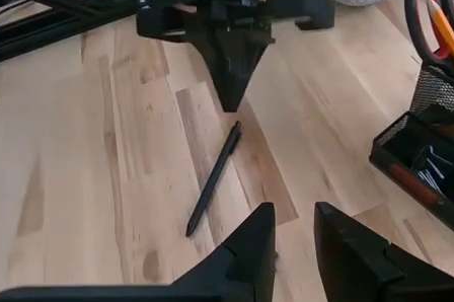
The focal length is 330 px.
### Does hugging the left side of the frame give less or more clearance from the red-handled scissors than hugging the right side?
more

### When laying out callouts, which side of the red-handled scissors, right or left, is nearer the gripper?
left

